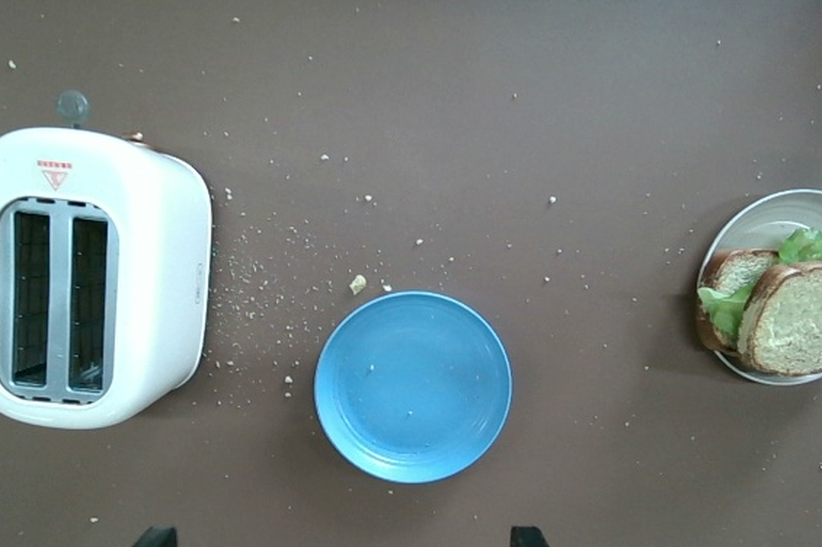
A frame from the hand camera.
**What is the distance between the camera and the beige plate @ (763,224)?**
about 22.4 in

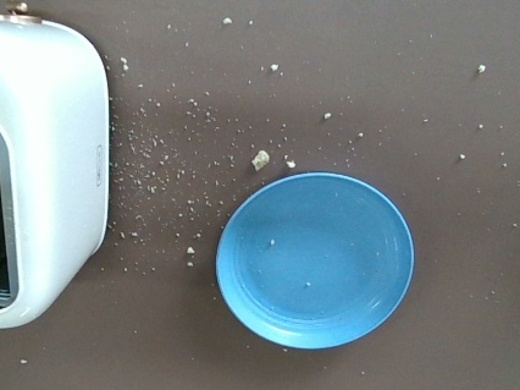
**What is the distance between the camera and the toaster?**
about 11.5 in

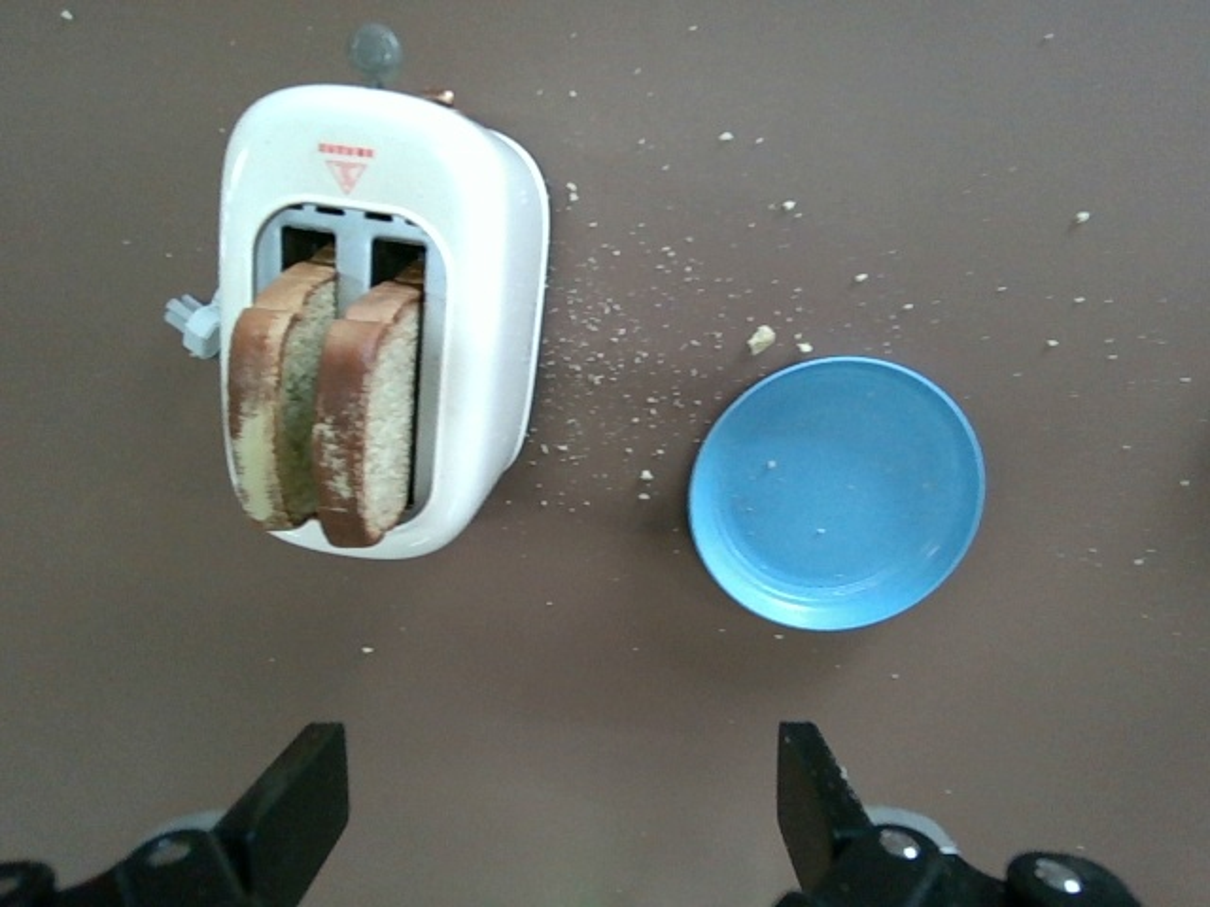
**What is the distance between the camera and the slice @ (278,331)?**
about 10.9 in

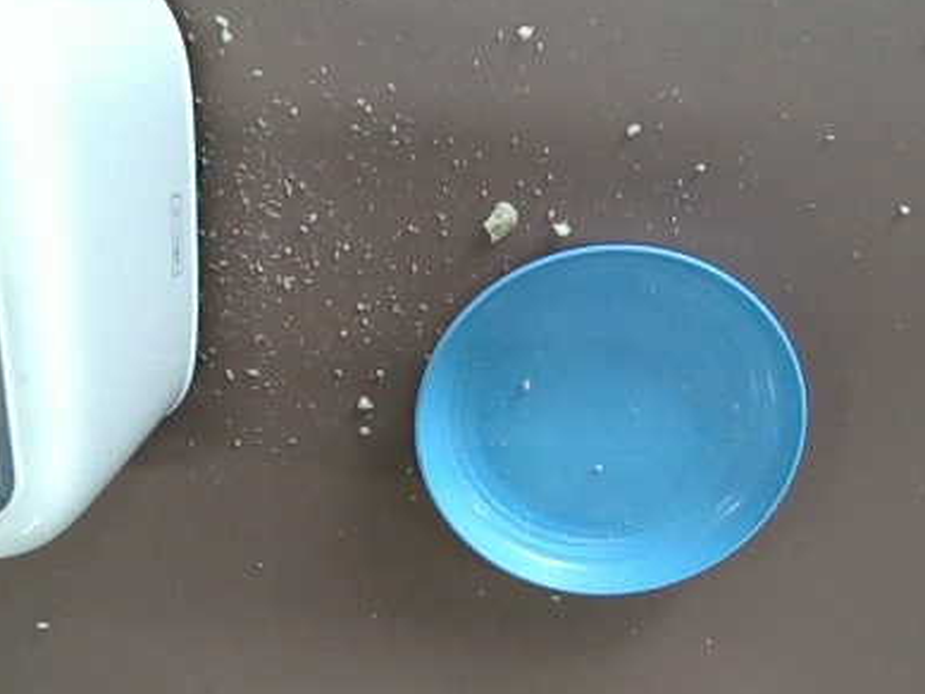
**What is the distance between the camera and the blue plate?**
about 19.2 in

